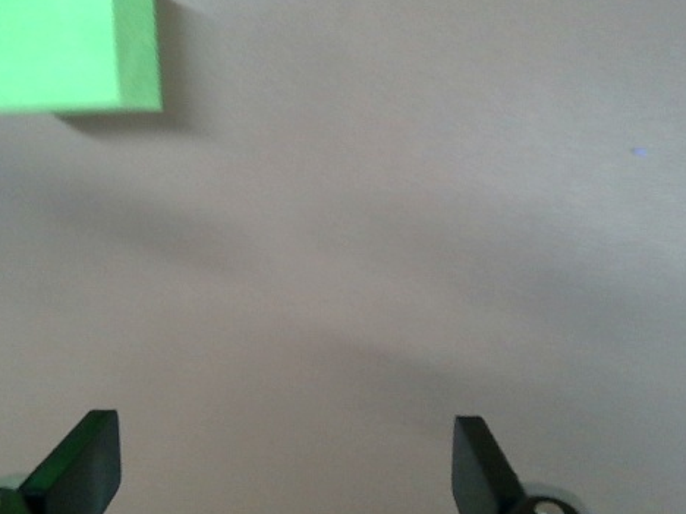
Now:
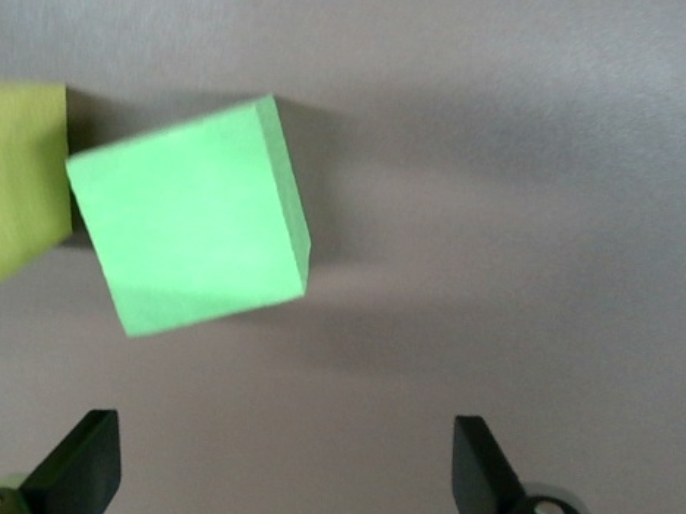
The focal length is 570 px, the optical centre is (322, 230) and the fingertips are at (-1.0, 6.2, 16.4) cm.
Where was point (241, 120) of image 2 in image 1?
out of view
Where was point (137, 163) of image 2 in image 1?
out of view
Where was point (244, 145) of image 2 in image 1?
out of view
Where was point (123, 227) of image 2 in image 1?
out of view
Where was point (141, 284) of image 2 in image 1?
[1, 69]
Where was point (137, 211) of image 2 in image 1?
[8, 13]
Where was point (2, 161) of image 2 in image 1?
out of view
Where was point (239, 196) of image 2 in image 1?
[84, 16]
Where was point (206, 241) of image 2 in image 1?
[55, 45]
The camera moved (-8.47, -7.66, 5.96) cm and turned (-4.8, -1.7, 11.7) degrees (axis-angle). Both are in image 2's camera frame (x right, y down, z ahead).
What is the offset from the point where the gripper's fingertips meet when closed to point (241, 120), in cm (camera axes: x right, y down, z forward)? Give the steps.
Same point in image 1: out of view, so can't triangulate
Depth ~ 16.4 cm
Right of the camera = (x - centre x) * depth / focal length = (241 - 322) * 16.4 / 570 = -2.3 cm
Down from the camera = (y - centre y) * depth / focal length = (120 - 230) * 16.4 / 570 = -3.2 cm
From the fingertips = (right, down, depth) - fingertips = (-2.3, -3.2, 16.4) - (-1.0, 6.2, 16.4) = (-1.3, -9.4, 0.0) cm
Would closing now pinch that exact spot? no
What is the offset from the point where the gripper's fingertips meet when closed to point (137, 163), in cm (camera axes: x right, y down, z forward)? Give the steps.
Same point in image 1: out of view, so can't triangulate
Depth ~ 16.7 cm
Right of the camera = (x - centre x) * depth / focal length = (137 - 322) * 16.7 / 570 = -5.4 cm
Down from the camera = (y - centre y) * depth / focal length = (163 - 230) * 16.7 / 570 = -2.0 cm
From the fingertips = (right, down, depth) - fingertips = (-5.4, -2.0, 16.7) - (-1.0, 6.2, 16.4) = (-4.4, -8.2, 0.3) cm
Would closing now pinch that exact spot? no
